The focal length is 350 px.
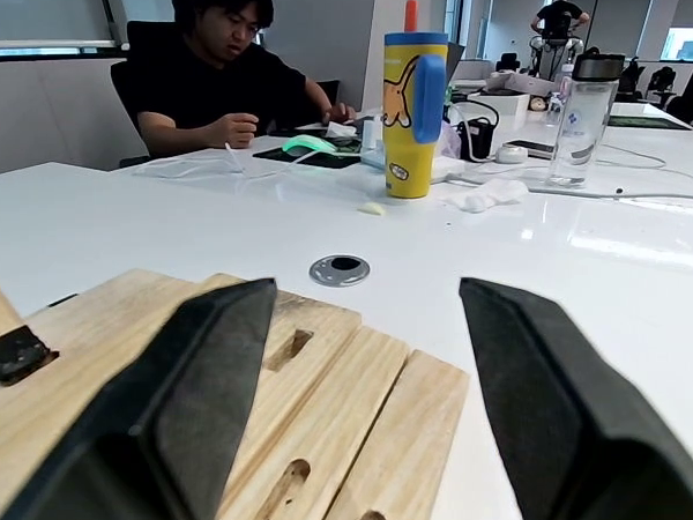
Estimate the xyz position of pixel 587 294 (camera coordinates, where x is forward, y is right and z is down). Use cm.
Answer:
(29.2, 20.5, 2.9)

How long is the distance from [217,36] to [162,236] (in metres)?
0.748

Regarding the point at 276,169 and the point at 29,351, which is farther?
the point at 276,169

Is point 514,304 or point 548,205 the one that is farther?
point 548,205

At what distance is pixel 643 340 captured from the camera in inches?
9.38

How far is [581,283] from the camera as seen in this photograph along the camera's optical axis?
0.307 meters

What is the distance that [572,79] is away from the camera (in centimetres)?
52.9

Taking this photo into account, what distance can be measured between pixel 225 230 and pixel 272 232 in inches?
2.26

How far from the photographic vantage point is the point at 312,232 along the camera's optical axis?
42.5 centimetres

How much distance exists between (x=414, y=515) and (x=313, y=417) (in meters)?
0.061

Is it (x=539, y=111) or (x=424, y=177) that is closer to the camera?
(x=424, y=177)

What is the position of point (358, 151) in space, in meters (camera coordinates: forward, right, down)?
(0.795, 0.028, -0.240)

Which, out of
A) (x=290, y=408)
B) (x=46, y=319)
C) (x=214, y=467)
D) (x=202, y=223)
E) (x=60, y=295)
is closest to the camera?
(x=214, y=467)

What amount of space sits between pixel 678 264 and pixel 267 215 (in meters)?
0.459

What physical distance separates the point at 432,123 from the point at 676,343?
336 millimetres

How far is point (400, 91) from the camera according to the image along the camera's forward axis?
46.8cm

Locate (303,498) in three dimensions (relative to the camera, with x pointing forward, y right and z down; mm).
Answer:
(136, -17, 95)

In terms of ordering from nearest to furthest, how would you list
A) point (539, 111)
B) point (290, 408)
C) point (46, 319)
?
point (290, 408), point (46, 319), point (539, 111)

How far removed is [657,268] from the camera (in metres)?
0.325

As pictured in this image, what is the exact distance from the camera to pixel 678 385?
0.663 ft

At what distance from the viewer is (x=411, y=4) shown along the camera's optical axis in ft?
1.421

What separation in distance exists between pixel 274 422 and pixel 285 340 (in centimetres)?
5.8

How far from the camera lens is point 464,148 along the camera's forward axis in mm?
729
